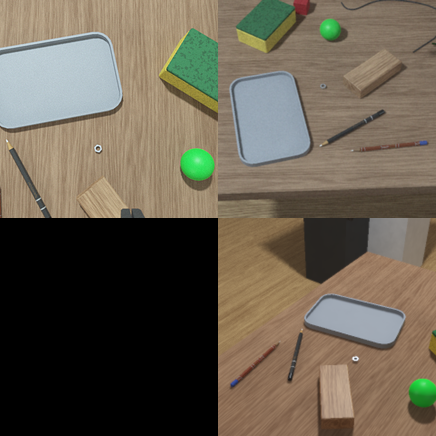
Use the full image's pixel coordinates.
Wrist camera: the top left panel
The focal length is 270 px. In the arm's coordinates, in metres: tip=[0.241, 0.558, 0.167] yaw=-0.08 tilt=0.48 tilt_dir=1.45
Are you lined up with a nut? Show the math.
Nut: at (99, 146)
Where the gripper would land: (95, 168)
Offset right in the picture: about 0.005 m
Offset up in the picture: about 0.033 m
Picture right, in the arm's axes = (cos(yaw), sin(yaw)) = (cos(-0.08), sin(-0.08)) = (0.997, -0.080)
Picture up, in the arm's axes = (-sin(yaw), cos(yaw)) = (0.080, 0.997)
Move = offset right * picture right + offset up * picture up = 0.005 * (0.997, -0.080) + 0.033 * (0.080, 0.997) = (0.008, 0.033) m
Target = tip + move = (0.241, 0.558) + (0.008, 0.033) = (0.249, 0.591) m
Length of the move = sqrt(0.008^2 + 0.033^2) = 0.034 m
Lined up (within 0.02 m)? 0.034 >= 0.02, so no
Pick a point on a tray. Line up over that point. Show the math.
Tray: at (53, 80)
Where the gripper would land: (95, 168)
Offset right in the picture: about -0.062 m
Offset up in the picture: about 0.129 m
Picture right, in the arm's axes = (cos(yaw), sin(yaw)) = (cos(-0.08), sin(-0.08)) = (0.997, -0.080)
Picture up, in the arm's axes = (-sin(yaw), cos(yaw)) = (0.080, 0.997)
Move = offset right * picture right + offset up * picture up = -0.062 * (0.997, -0.080) + 0.129 * (0.080, 0.997) = (-0.051, 0.134) m
Target = tip + move = (0.241, 0.558) + (-0.051, 0.134) = (0.190, 0.692) m
Length of the move = sqrt((-0.051)^2 + 0.134^2) = 0.143 m
Lined up already (within 0.02 m)? 0.143 >= 0.02, so no
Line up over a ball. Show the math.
Ball: at (197, 164)
Where the gripper would land: (95, 168)
Offset right in the picture: about 0.129 m
Offset up in the picture: about 0.009 m
Picture right, in the arm's axes = (cos(yaw), sin(yaw)) = (cos(-0.08), sin(-0.08)) = (0.997, -0.080)
Picture up, in the arm's axes = (-sin(yaw), cos(yaw)) = (0.080, 0.997)
Move = offset right * picture right + offset up * picture up = 0.129 * (0.997, -0.080) + 0.009 * (0.080, 0.997) = (0.129, -0.001) m
Target = tip + move = (0.241, 0.558) + (0.129, -0.001) = (0.370, 0.557) m
Length of the move = sqrt(0.129^2 + (-0.001)^2) = 0.129 m
Lined up already (within 0.02 m)? 0.129 >= 0.02, so no
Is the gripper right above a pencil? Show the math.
Pencil: at (28, 181)
Where the gripper would land: (95, 168)
Offset right in the picture: about -0.093 m
Offset up in the picture: about -0.015 m
Picture right, in the arm's axes = (cos(yaw), sin(yaw)) = (cos(-0.08), sin(-0.08)) = (0.997, -0.080)
Picture up, in the arm's axes = (-sin(yaw), cos(yaw)) = (0.080, 0.997)
Move = offset right * picture right + offset up * picture up = -0.093 * (0.997, -0.080) + (-0.015) * (0.080, 0.997) = (-0.094, -0.008) m
Target = tip + move = (0.241, 0.558) + (-0.094, -0.008) = (0.147, 0.550) m
Length of the move = sqrt((-0.094)^2 + (-0.008)^2) = 0.094 m
Lined up (within 0.02 m)? 0.094 >= 0.02, so no
